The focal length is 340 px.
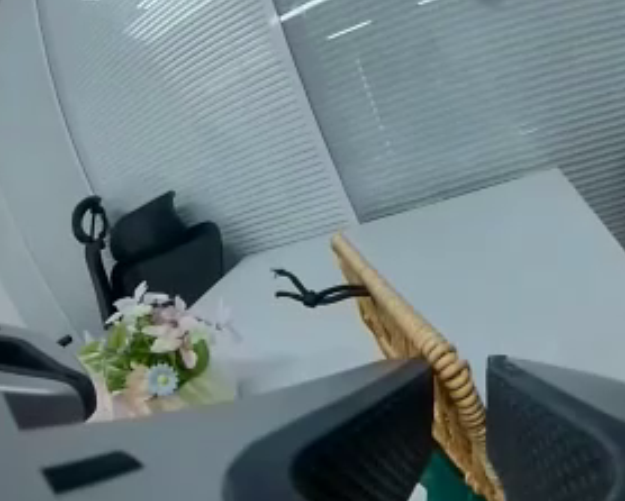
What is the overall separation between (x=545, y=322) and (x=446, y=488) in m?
0.249

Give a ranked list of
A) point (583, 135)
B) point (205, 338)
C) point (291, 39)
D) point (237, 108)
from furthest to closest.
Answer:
point (237, 108) → point (291, 39) → point (583, 135) → point (205, 338)

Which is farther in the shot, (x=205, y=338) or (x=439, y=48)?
(x=439, y=48)

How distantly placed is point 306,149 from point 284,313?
0.468m

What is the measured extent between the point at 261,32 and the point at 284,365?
0.814 metres

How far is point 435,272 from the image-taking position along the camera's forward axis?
0.546 m

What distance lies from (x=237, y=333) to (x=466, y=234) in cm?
43.2

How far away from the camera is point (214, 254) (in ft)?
3.661

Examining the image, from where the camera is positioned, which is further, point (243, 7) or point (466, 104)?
point (243, 7)

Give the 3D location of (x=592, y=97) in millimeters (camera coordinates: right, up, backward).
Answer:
(639, 362, -560)

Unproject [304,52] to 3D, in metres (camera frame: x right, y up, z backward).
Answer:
(-0.051, 0.508, -0.833)

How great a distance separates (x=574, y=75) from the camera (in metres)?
0.558

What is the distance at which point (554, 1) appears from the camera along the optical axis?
504 mm

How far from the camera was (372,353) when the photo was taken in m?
0.456

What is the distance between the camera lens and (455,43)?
2.158 feet

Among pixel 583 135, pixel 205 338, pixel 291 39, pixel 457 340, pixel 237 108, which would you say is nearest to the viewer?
pixel 457 340

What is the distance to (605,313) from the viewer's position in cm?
27.8

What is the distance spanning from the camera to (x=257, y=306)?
0.784m

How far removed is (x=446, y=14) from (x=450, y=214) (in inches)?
19.13

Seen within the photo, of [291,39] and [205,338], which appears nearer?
[205,338]

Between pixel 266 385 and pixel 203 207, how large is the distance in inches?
31.98

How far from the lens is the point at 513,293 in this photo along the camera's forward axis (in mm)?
397

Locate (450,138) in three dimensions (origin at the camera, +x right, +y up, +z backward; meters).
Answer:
(0.331, 0.281, -0.767)
